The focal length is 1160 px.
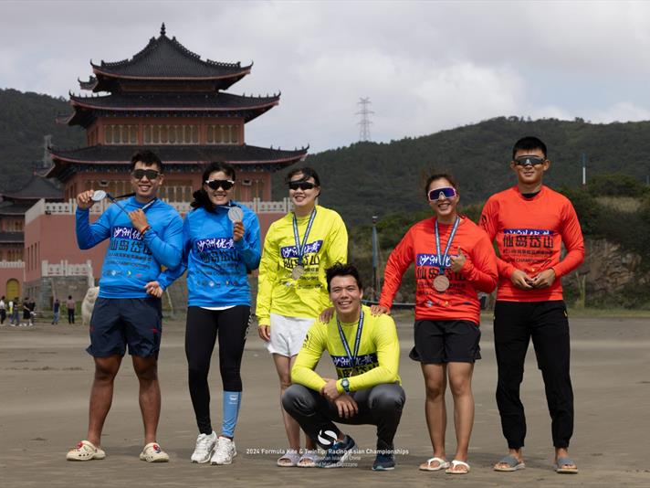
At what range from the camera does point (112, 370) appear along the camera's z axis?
24.7 feet

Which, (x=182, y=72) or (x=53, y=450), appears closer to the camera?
(x=53, y=450)

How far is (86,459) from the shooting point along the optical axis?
724 cm

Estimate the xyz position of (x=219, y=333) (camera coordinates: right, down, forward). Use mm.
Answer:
(-675, 570, 7440)

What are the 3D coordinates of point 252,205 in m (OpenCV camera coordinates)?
(-3.21, -1.71, 51.35)

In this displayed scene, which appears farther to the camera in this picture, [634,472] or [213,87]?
[213,87]

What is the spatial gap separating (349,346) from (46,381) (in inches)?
364

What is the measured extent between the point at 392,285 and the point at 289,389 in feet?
2.97

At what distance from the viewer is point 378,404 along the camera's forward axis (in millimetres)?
6812

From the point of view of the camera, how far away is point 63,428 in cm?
987

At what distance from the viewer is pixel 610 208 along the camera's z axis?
57081 mm

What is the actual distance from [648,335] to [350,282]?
81.1ft

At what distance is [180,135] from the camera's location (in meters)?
54.6

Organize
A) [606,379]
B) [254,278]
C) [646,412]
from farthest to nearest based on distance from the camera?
[254,278] > [606,379] > [646,412]

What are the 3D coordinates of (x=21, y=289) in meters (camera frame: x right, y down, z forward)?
(-19.39, 2.89, 74.31)

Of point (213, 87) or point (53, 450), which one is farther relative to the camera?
point (213, 87)

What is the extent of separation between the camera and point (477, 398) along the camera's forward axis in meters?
12.6

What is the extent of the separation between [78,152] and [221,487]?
4832 cm

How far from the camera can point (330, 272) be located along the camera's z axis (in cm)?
699

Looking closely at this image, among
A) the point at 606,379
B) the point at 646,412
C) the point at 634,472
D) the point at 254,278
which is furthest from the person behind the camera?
the point at 254,278

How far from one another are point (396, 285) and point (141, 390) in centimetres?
180

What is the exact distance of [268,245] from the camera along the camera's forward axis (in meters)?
7.48

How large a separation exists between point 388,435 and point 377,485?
0.70 metres
